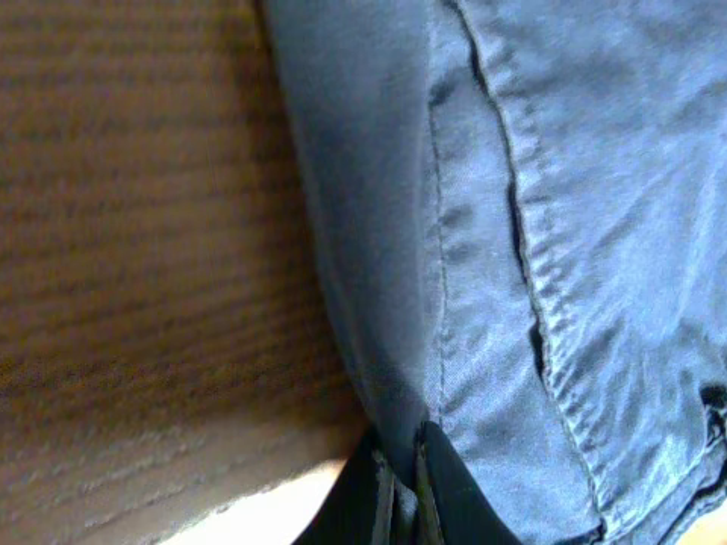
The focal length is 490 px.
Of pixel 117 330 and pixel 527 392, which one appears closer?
pixel 117 330

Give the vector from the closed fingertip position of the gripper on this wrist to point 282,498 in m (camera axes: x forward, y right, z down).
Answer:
(0.000, -0.022, 0.009)

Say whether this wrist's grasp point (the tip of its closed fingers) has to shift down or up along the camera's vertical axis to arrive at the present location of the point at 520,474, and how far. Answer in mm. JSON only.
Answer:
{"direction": "down", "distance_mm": 19}

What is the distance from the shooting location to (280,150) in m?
0.077

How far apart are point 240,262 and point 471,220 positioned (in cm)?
4.6

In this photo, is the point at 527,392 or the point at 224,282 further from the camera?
the point at 527,392

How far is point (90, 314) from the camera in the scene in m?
0.071

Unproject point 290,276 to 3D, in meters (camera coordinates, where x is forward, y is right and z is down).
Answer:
(0.084, -0.012, 0.001)

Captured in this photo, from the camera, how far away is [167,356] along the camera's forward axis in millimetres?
78

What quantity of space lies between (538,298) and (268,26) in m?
0.081

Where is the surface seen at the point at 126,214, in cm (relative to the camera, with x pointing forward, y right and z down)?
(7.0, -3.2, -0.8)

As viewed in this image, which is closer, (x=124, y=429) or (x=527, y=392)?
(x=124, y=429)

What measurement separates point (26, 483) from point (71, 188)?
4.2 cm

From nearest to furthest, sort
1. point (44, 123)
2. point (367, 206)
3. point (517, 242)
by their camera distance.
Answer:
point (44, 123), point (367, 206), point (517, 242)

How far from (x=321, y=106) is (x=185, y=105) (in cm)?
2.0

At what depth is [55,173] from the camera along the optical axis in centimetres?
6.5

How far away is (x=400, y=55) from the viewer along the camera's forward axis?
3.17 inches

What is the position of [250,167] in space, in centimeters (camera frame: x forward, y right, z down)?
(7.6, -1.7, -1.6)

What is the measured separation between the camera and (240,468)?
89mm

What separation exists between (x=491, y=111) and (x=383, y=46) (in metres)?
0.027

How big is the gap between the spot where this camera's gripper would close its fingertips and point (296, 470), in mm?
20

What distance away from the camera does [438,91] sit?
0.284 feet

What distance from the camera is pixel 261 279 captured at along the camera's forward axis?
82mm

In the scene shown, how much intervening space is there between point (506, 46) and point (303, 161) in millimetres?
46

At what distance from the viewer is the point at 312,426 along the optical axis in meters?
0.095

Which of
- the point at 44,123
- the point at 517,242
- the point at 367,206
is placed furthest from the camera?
the point at 517,242

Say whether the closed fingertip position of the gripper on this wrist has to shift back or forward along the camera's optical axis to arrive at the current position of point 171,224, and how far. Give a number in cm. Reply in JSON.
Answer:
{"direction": "back", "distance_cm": 2.1}
